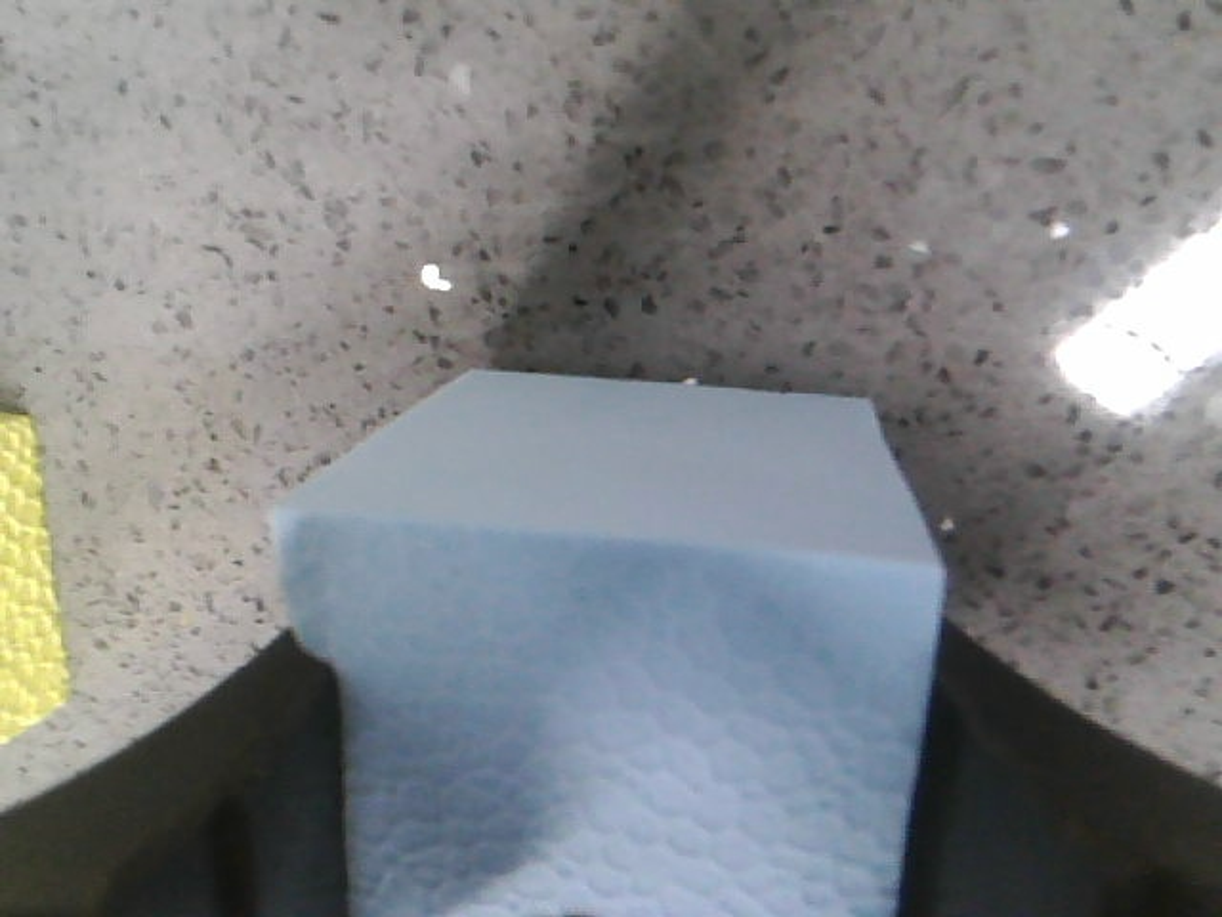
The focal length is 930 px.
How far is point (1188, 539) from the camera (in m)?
0.13
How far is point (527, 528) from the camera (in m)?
0.08
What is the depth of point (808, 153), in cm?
12.7
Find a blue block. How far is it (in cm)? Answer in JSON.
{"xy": [621, 619], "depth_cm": 8.3}
